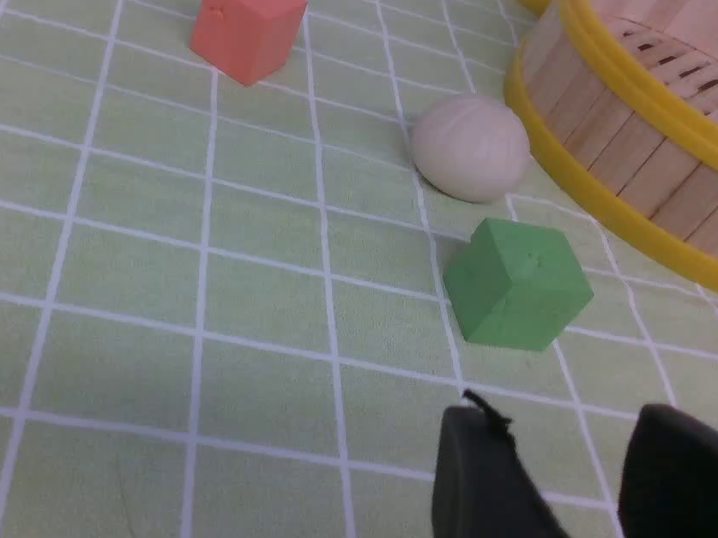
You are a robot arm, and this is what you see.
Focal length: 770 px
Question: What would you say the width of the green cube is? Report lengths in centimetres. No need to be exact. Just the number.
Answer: 6

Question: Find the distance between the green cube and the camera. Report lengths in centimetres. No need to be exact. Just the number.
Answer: 28

